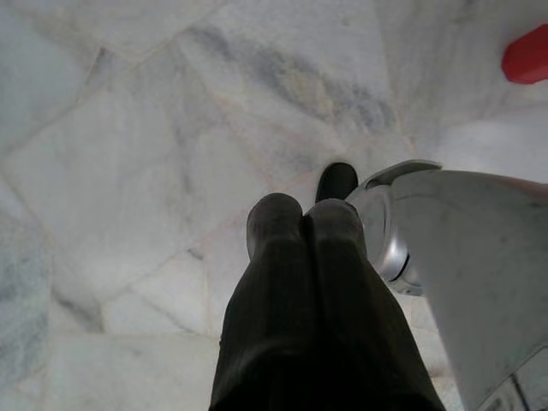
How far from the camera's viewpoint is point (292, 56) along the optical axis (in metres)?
0.59

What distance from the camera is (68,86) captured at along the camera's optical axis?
1.953 ft

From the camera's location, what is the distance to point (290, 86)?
59.2 centimetres

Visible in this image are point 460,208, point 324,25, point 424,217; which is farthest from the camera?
point 324,25

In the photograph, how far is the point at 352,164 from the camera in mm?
606

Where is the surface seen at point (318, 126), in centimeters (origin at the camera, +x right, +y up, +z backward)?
(7.1, 13.4, -59.9)

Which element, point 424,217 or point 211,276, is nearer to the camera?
point 424,217

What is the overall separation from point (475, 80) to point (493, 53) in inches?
2.05

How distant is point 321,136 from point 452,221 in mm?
445

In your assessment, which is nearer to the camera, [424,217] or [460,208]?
[460,208]

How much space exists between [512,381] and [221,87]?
57.2cm

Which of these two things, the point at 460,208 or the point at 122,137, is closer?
the point at 460,208

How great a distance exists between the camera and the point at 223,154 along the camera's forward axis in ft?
1.99

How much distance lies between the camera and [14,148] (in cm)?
61.1

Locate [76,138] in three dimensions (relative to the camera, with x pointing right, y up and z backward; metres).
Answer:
(-0.350, 0.116, -0.607)

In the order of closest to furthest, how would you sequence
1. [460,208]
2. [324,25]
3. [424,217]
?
1. [460,208]
2. [424,217]
3. [324,25]

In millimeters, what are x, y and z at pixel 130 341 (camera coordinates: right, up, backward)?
(-273, -256, -649)

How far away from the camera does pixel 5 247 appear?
63.2 cm

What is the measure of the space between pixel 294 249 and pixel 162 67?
0.61m

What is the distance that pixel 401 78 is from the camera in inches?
23.19

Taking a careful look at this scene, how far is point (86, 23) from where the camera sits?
0.58 metres

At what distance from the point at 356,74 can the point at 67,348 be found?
0.72 meters

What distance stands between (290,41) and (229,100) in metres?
0.14
